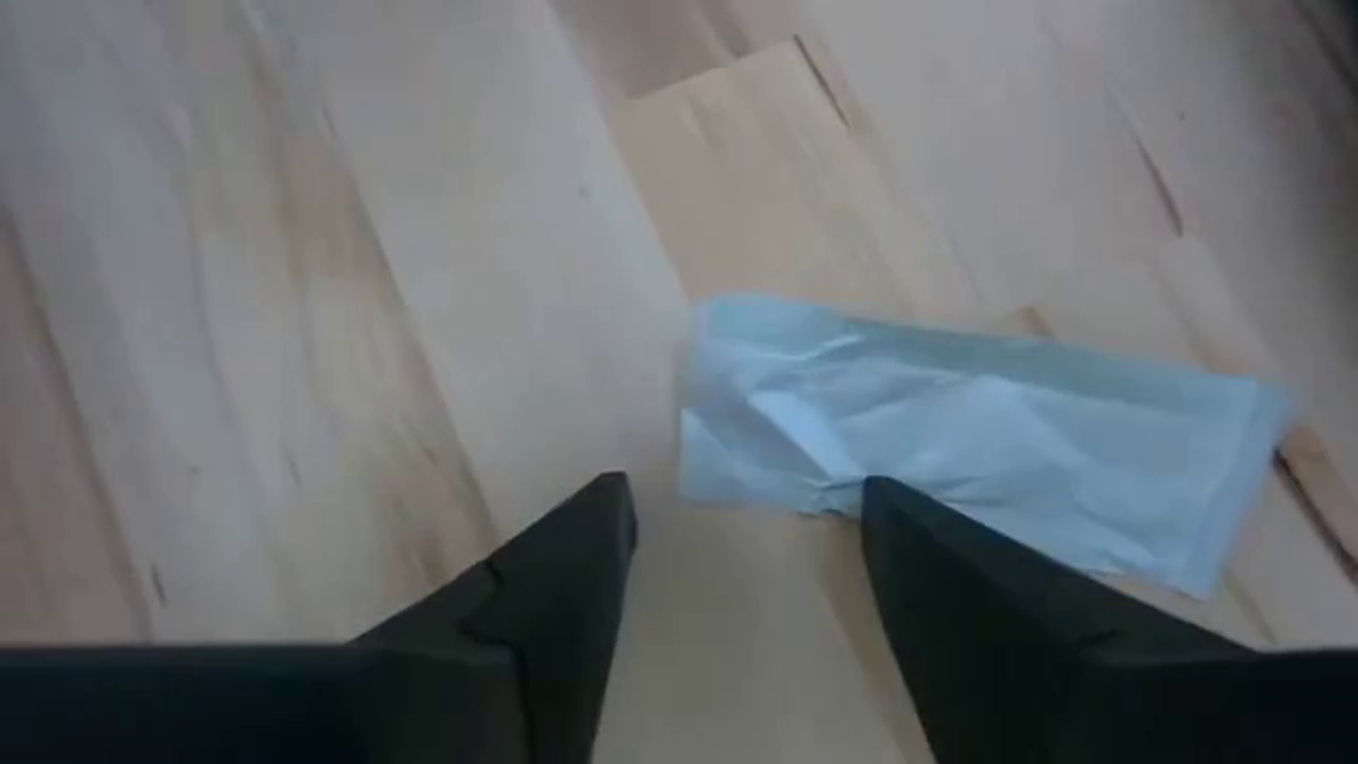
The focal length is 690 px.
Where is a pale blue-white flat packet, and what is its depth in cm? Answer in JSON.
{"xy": [987, 448], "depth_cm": 9.8}
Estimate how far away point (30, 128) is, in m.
0.11
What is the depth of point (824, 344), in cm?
10.3
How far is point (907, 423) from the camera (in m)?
0.10
